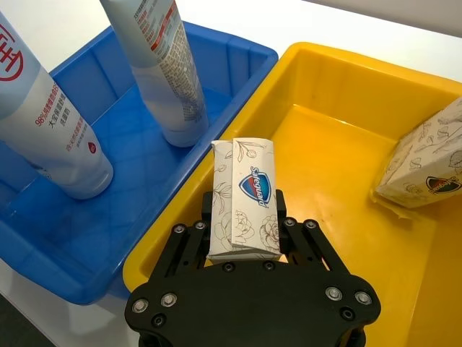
how wide the blue logo located at (255, 186) is? In centimeters, please.
1.7
the blue plastic bin located at (69, 245) or the blue logo located at (255, 186) nearer to camera
blue logo
What's the camera depth reading for the small yellow plastic bin located at (334, 108)? In centimeters, please.
27.1
